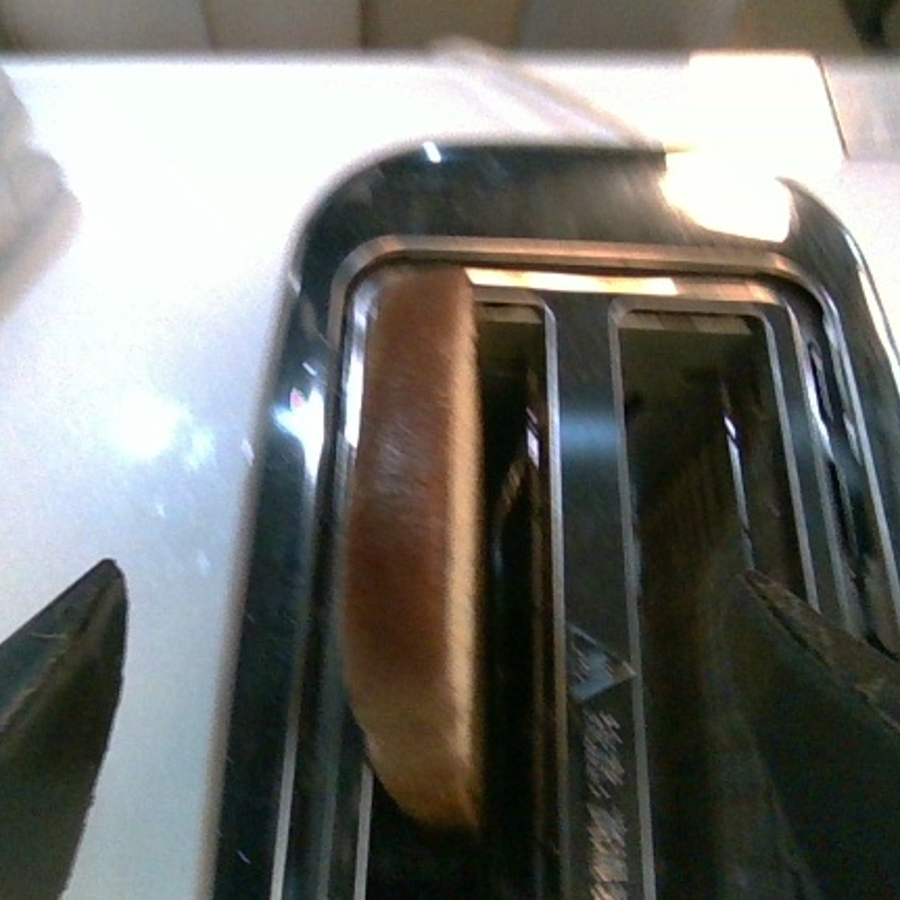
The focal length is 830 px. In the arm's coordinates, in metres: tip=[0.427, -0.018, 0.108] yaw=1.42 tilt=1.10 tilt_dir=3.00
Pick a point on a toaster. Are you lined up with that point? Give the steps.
Toaster: at (587, 234)
Going straight down, the gripper lands at: (410, 673)
Error right in the picture: about 0.048 m
Error up in the picture: about 0.117 m
Picture right, in the arm's axes = (cos(yaw), sin(yaw)) = (cos(1.42), sin(1.42)) = (0.150, 0.989)
Picture up, in the arm's axes = (-sin(yaw), cos(yaw)) = (-0.989, 0.150)
Move = error right * picture right + error up * picture up = 0.048 * (0.150, 0.989) + 0.117 * (-0.989, 0.150) = (-0.109, 0.065) m
Target = tip + move = (0.427, -0.018) + (-0.109, 0.065) = (0.318, 0.047) m
Distance to move = sqrt((-0.109)^2 + 0.065^2) = 0.127 m
Lined up (within 0.02 m)? 0.127 >= 0.02, so no
